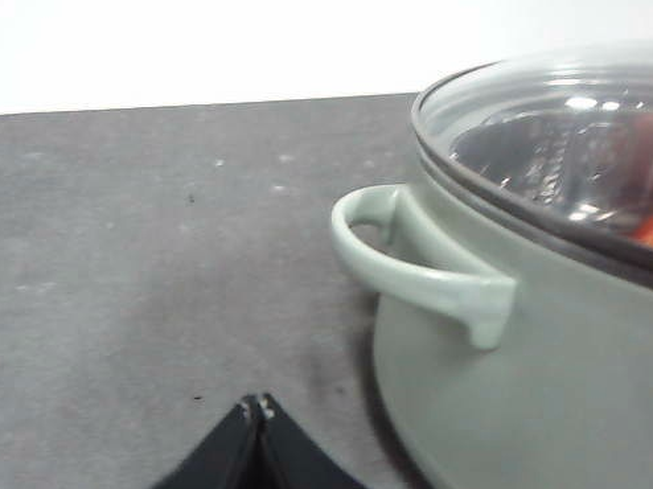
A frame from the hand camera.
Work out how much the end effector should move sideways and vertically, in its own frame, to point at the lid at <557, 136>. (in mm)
The alignment correction needed for the lid at <557, 136> in the gripper's frame is 147 mm right and 39 mm up.
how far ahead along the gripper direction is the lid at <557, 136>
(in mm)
For the fingertips to be even with the lid at <557, 136>, the arm must advance 200 mm.
